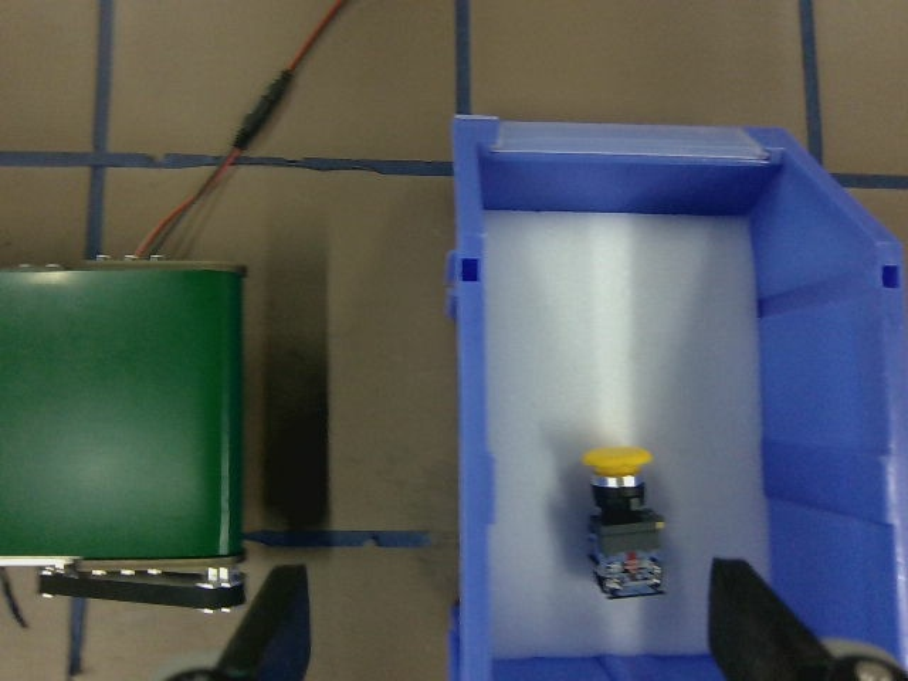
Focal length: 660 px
Question: What's the remaining forward stroke to the yellow-capped button at pixel (620,518)? Answer in centimetres. Digits only.
Answer: 20.1

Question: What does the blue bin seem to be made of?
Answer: The blue bin seems to be made of plastic.

Question: L/R offset to the yellow-capped button at pixel (620,518) from the tips? Answer in centimetres.
Answer: 7.8 right

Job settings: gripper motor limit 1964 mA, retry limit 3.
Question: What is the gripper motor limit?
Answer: 1964 mA

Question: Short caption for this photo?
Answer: A yellow-capped push button lies in a blue bin beside a green conveyor belt.

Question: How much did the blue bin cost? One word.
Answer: Unknown

